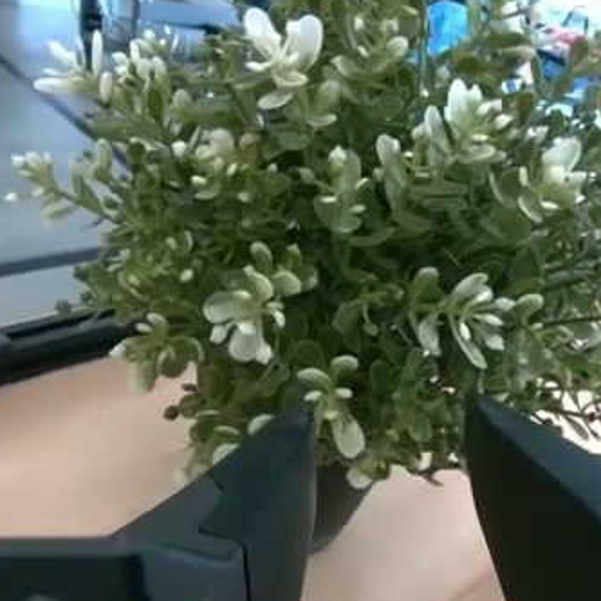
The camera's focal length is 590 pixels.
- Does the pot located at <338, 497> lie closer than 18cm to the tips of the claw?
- Yes.
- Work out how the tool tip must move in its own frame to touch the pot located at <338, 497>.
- Left: 0.9cm / down: 8.5cm / forward: 9.2cm.
